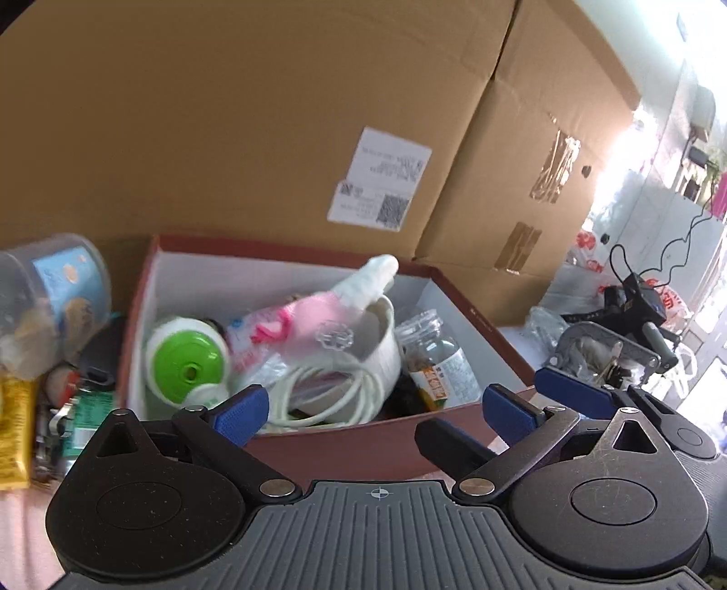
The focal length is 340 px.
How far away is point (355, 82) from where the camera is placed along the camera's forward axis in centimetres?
22.3

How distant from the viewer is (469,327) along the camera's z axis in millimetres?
316

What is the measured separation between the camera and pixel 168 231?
0.756 ft

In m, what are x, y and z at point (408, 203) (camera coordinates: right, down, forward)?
(0.032, -0.102, 0.319)

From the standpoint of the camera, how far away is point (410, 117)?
262 millimetres

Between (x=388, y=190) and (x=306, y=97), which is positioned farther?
(x=388, y=190)

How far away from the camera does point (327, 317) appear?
243mm

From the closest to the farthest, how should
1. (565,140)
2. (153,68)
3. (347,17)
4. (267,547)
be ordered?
1. (267,547)
2. (153,68)
3. (347,17)
4. (565,140)

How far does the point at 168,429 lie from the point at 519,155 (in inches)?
15.82

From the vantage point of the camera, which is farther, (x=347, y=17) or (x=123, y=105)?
(x=347, y=17)

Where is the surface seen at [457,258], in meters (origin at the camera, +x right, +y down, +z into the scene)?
(0.099, -0.059, 0.398)

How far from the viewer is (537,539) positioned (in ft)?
0.145

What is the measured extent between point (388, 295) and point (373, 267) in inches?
3.85

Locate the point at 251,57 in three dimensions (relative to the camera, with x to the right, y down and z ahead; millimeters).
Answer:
(-87, -176, 179)

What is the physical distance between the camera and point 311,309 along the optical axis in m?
0.243

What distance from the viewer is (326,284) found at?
0.315 m

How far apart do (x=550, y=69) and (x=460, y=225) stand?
225mm

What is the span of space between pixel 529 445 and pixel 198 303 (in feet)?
0.865

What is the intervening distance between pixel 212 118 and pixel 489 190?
29.0 cm

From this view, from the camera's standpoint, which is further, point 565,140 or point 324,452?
point 565,140

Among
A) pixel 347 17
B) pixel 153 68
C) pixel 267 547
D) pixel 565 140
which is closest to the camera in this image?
pixel 267 547

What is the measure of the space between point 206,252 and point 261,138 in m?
0.101

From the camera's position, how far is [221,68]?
0.174 metres
